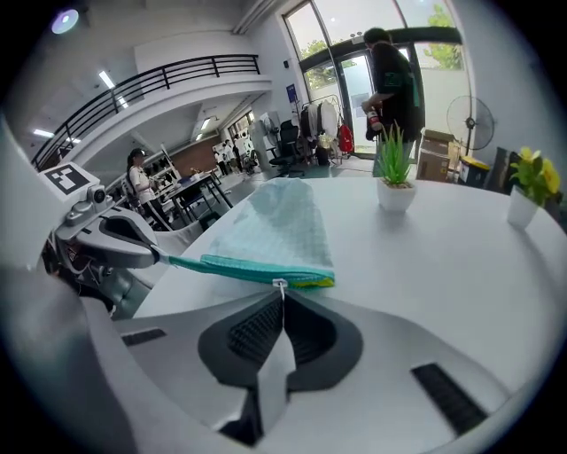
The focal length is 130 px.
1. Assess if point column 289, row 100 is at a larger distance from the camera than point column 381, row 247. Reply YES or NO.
YES
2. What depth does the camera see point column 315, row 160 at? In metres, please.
about 3.13 m
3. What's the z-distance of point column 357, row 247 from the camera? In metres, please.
about 0.15 m
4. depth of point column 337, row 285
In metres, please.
about 0.13 m
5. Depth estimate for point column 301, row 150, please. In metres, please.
about 3.14 m
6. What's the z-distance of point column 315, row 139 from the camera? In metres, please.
about 2.89 m
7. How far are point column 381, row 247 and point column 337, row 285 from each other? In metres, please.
about 0.08 m
